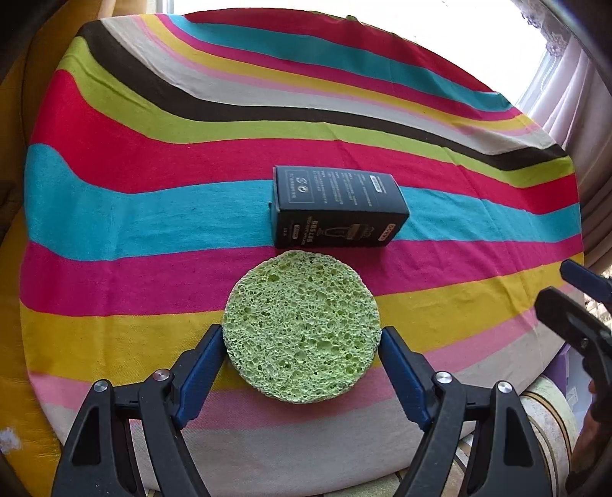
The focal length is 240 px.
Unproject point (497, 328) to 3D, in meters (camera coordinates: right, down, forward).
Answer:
(0.175, 0.057, 0.151)

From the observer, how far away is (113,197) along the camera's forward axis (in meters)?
0.144

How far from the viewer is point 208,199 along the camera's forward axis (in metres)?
0.165

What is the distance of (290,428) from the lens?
104 millimetres

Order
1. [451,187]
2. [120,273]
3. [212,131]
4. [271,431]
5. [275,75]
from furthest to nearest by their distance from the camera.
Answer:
[275,75], [451,187], [212,131], [120,273], [271,431]

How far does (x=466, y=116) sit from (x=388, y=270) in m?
0.530

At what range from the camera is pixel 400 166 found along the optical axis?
0.226 meters

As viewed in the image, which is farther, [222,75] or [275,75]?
[275,75]

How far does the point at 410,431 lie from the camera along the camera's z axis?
10.9 cm

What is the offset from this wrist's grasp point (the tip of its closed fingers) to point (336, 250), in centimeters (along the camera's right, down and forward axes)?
(2.4, -4.4, 2.9)

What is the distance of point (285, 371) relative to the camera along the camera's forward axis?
98 millimetres

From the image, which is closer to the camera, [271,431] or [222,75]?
[271,431]

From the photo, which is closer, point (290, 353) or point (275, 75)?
point (290, 353)

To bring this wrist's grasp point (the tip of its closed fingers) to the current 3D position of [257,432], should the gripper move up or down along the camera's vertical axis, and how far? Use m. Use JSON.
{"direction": "down", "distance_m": 0.054}

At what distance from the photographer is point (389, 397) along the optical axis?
11.9 centimetres

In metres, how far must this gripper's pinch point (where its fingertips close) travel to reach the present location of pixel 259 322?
0.031

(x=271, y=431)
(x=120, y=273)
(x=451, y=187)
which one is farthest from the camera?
(x=451, y=187)

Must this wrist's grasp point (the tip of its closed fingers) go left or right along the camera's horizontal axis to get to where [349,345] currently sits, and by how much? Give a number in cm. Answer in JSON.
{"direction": "right", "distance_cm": 2.2}

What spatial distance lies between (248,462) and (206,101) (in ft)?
1.134

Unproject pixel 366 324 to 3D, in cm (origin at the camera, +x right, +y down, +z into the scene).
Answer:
(3.1, 2.9, 10.9)

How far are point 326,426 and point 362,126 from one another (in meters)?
0.310

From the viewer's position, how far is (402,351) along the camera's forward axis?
0.290 ft

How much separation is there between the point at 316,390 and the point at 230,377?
0.049 metres

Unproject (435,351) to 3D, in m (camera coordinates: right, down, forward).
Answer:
(0.092, 0.060, 0.136)

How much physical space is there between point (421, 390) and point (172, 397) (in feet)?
0.283

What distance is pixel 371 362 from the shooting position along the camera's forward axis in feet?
0.334

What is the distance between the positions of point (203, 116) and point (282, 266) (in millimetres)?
220
